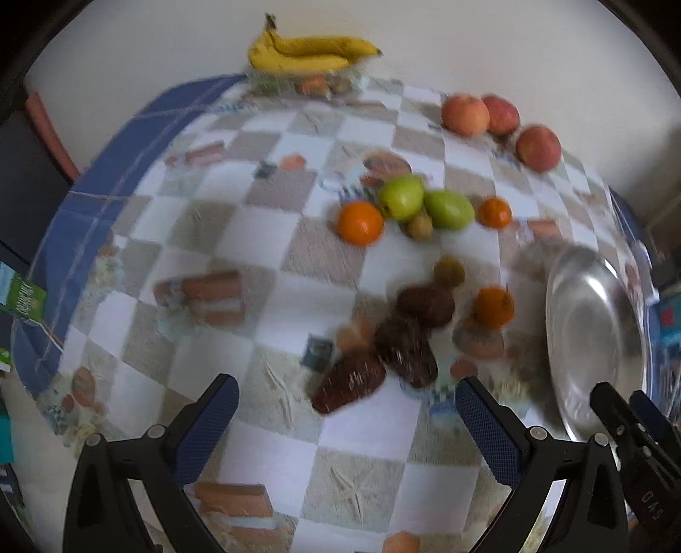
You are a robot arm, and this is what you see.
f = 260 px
depth reading for pixel (451, 313)	182mm
est. distance pixel (208, 169) to pixel (390, 363)	290mm
estimated depth of pixel (207, 265)	211mm
pixel (390, 363) camera depth	168mm
nearest pick (pixel (270, 445), pixel (447, 133))	pixel (270, 445)
pixel (208, 169) depth value	254mm
viewer distance to pixel (143, 175)	255mm
